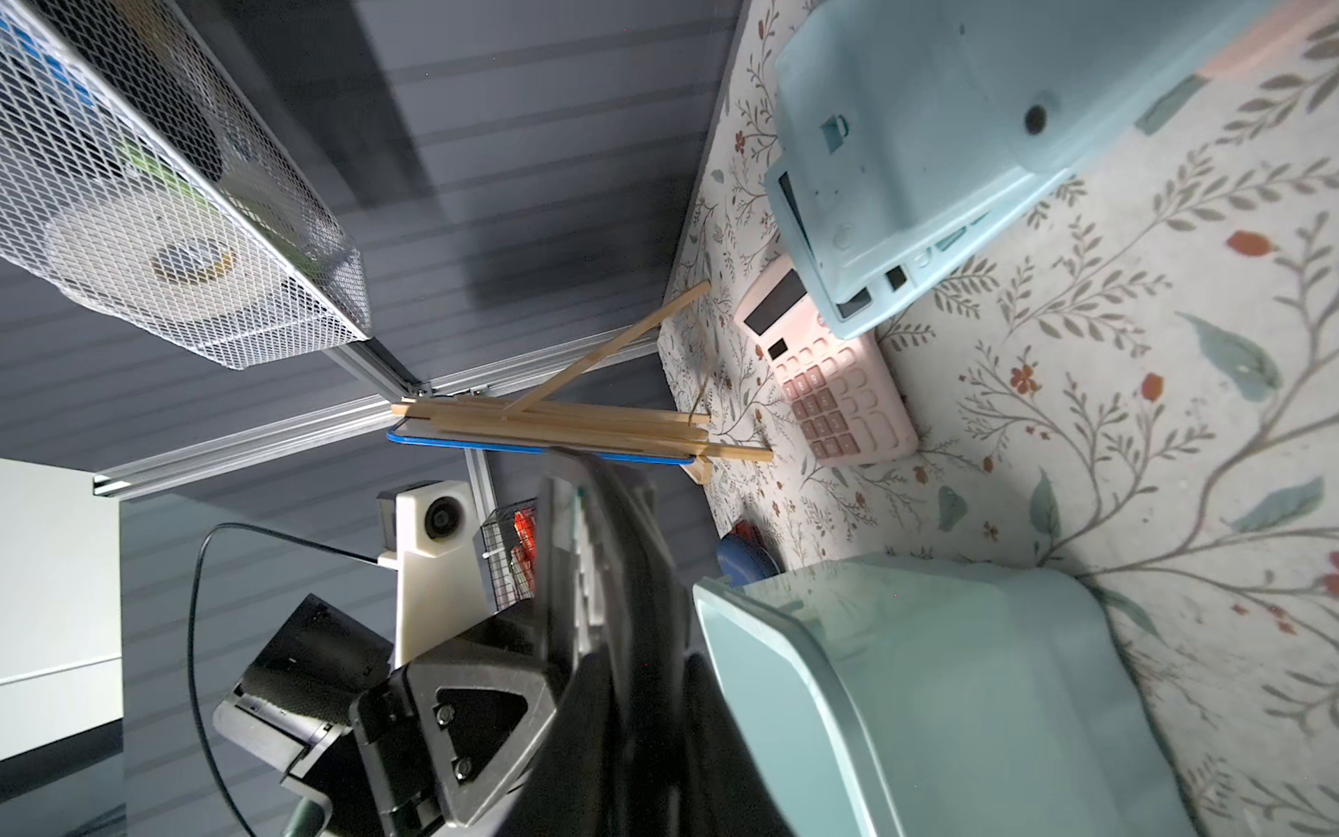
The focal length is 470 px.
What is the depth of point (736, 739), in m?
0.064
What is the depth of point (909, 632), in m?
0.190
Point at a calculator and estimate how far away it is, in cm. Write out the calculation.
Position in the image: (834, 376)
Edges: (767, 267), (881, 461)
Size in pixels = sqrt((881 - 767)**2 + (461 - 267)**2) = 225 px
Real size ~ 14.5 cm
Distance = focal length * real size / size in pixels = 470 * 14.5 / 225 = 30.3 cm
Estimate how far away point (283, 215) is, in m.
0.318
